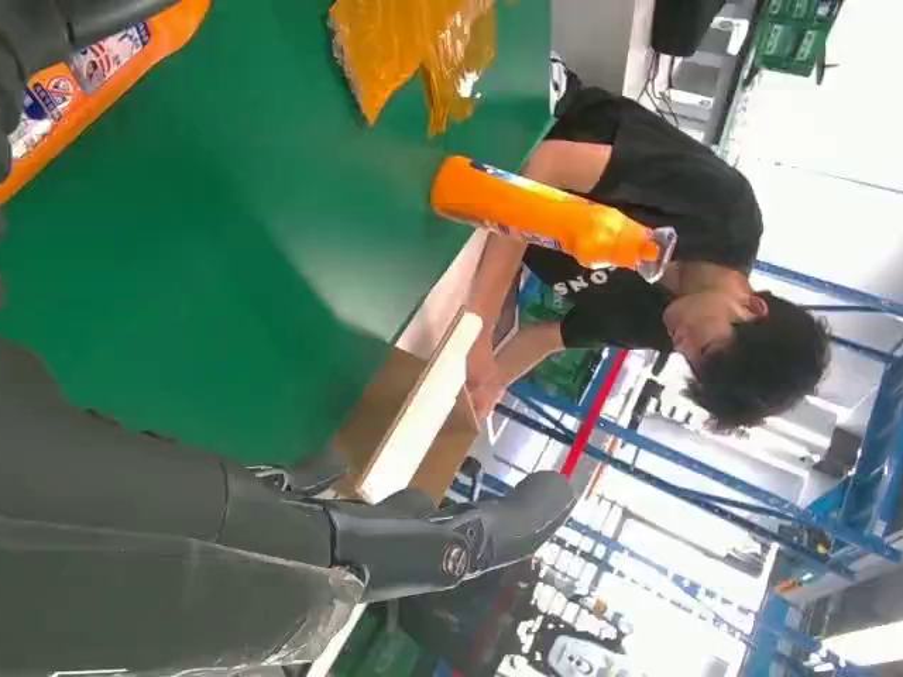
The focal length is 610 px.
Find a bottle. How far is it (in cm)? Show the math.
Position in the image: (483, 196)
Edge pixels: (435, 180), (668, 261)
Apparent size = √((668 − 435)² + (261 − 180)²) = 247 px
Actual size ≈ 28.1 cm
Distance = focal length × actual size ÷ apparent size = 610 × 28.1 ÷ 247 = 69.4 cm
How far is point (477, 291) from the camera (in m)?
0.992
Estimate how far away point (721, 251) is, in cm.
107.5
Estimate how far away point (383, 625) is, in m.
1.800
